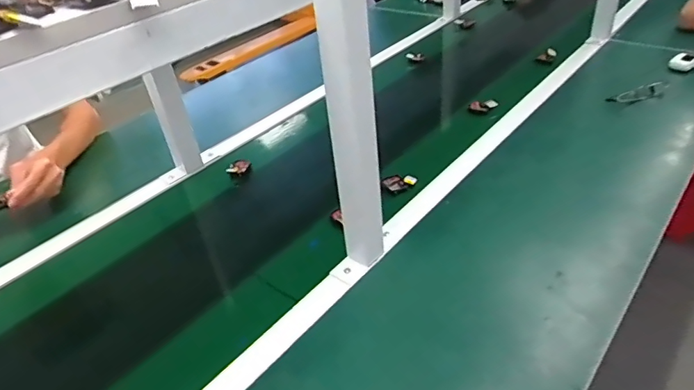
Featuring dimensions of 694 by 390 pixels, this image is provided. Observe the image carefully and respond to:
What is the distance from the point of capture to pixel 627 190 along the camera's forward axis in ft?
2.54

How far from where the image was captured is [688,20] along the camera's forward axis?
3.654 ft

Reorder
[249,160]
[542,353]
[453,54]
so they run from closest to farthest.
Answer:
[542,353] < [249,160] < [453,54]

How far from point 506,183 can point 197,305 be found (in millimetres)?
562

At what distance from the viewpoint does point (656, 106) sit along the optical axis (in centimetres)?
91.8

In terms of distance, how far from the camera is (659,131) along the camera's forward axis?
0.86m

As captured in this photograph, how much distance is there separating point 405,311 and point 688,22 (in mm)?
1035

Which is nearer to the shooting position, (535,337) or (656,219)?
(535,337)

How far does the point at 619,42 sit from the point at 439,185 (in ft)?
2.14

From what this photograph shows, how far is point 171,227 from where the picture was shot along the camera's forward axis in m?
0.85

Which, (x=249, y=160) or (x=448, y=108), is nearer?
(x=249, y=160)

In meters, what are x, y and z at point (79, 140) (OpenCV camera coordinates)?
(-0.558, -0.113, 1.021)

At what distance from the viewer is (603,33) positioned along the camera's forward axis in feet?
3.69

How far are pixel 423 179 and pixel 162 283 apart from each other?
1.05 m

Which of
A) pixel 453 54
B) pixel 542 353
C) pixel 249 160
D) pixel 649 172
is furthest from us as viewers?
pixel 453 54

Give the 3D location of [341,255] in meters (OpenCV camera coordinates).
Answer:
(-0.008, 0.089, 0.721)

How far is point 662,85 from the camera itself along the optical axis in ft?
3.09

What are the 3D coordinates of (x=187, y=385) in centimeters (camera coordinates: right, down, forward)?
(-18.8, 22.5, 57.7)

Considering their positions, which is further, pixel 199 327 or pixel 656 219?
pixel 656 219

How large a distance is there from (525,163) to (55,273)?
76.6 centimetres

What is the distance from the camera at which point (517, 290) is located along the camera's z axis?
2.108ft

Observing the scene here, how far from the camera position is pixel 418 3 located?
1.52 meters

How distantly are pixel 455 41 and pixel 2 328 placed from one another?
124.5 centimetres
